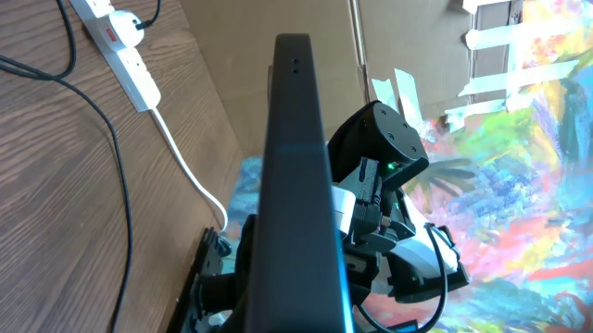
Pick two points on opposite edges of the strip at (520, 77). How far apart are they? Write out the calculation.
True size ≈ 30.4 cm
Opposite edges: (464, 88), (571, 68)
Size in pixels = √((571 − 464)² + (88 − 68)²) = 109 px
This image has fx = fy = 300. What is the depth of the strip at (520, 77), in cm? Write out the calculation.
Depth = focal length × true size / size in pixels = 300 × 30.4 / 109 = 83.7 cm
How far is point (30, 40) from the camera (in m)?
0.352
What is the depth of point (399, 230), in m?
0.314
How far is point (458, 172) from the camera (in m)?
1.067
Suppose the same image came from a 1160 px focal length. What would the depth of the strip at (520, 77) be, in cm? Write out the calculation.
Depth = focal length × true size / size in pixels = 1160 × 30.4 / 109 = 323.5 cm
